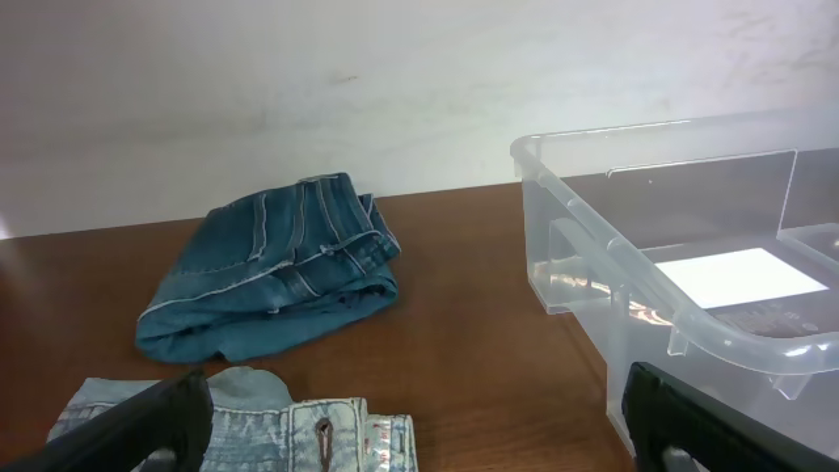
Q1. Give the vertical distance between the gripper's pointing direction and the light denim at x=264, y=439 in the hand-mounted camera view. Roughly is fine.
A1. Down by 14 centimetres

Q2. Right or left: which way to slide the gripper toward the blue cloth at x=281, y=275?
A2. Left

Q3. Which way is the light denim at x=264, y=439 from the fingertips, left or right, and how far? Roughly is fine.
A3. Left by 9 centimetres

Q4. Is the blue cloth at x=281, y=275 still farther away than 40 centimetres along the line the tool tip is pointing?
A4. No

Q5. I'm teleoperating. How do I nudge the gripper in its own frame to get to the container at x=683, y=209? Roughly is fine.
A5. Right by 27 centimetres, down by 9 centimetres, forward by 33 centimetres

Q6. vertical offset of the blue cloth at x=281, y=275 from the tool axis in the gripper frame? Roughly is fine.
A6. Down by 12 centimetres

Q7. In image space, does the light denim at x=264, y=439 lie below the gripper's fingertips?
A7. Yes

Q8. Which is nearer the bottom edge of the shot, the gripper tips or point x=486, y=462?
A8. Point x=486, y=462

